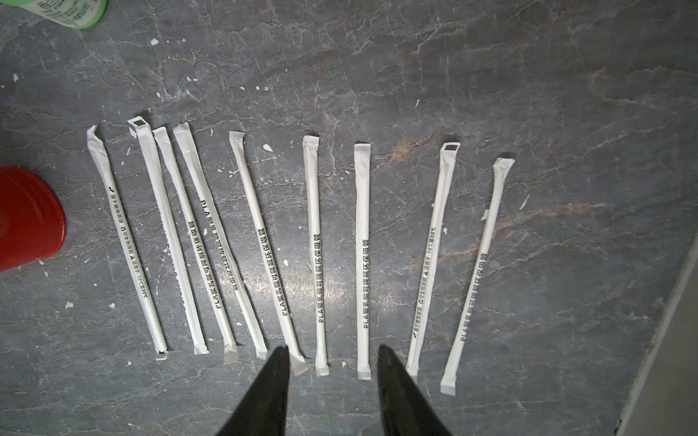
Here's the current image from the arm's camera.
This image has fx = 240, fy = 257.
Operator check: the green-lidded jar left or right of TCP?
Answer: Left, judging by the image.
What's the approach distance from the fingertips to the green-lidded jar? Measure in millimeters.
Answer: I'd say 170 mm.
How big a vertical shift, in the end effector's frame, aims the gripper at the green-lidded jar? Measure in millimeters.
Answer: The green-lidded jar is 135 mm up.
